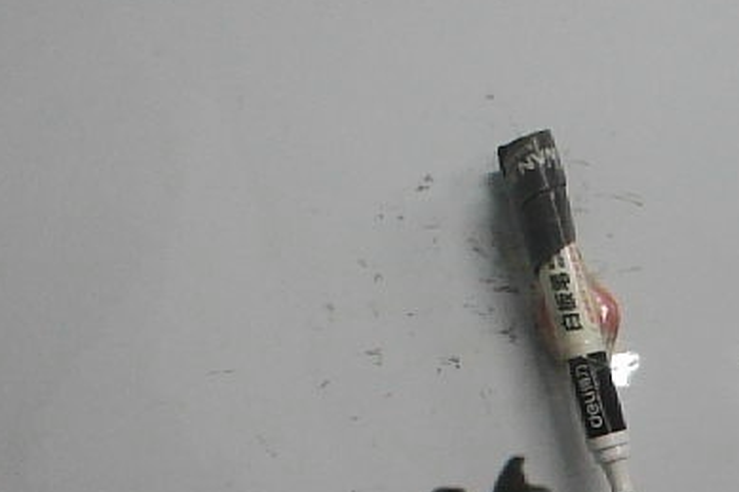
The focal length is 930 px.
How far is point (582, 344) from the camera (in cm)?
31.8
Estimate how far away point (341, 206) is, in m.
0.35
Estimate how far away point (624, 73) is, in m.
0.36
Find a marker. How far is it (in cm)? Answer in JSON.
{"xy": [580, 312], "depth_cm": 32.1}
